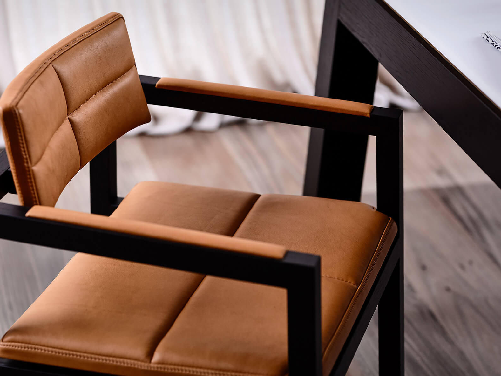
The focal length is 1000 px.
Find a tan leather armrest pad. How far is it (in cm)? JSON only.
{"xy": [157, 232], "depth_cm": 145.5}
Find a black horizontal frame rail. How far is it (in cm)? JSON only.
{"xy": [124, 242], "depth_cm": 146.1}
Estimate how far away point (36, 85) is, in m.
1.53
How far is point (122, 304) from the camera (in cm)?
158.2
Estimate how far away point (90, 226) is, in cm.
147.1
